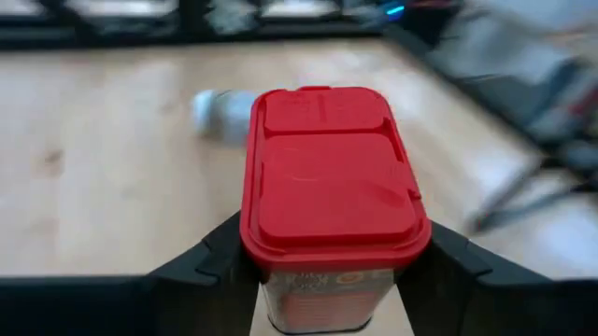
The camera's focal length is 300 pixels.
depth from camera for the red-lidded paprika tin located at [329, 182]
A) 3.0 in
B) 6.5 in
A) 3.0 in
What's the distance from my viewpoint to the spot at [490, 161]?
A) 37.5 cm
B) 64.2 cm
A) 37.5 cm
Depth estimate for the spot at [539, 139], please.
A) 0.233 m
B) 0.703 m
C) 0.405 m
C) 0.405 m
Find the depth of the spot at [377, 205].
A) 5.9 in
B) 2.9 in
B) 2.9 in
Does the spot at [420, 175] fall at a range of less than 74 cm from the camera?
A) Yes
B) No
A) Yes
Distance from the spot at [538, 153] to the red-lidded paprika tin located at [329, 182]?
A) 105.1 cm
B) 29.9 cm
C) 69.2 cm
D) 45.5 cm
D) 45.5 cm
